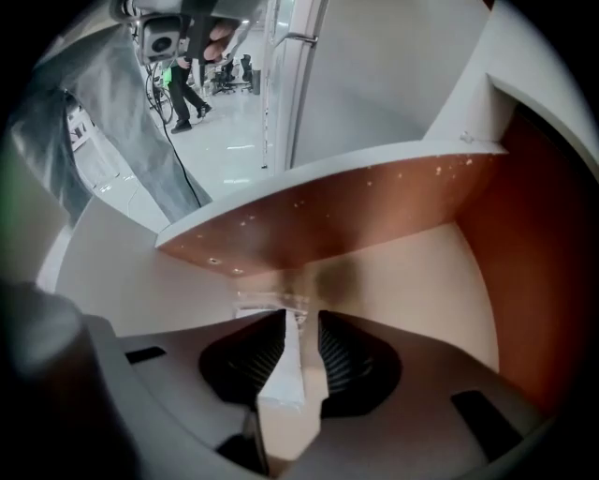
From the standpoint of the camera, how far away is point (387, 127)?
0.31 meters

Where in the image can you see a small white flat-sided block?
(285, 361)

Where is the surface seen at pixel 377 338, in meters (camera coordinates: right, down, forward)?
(0.036, 0.046, 0.054)

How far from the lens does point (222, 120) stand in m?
0.60

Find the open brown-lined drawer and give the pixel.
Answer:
[533,244]

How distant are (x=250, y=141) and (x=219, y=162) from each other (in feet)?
0.74

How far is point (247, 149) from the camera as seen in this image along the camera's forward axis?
674 millimetres

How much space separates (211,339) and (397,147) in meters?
0.12

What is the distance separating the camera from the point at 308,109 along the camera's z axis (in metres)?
0.27

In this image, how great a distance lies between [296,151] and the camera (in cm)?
34.5

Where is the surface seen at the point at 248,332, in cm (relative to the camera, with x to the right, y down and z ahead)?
(-2.8, 4.9, 6.6)

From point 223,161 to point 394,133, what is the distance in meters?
0.85

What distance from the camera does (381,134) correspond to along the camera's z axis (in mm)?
328

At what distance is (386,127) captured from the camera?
1.021ft

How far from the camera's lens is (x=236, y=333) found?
6.0cm
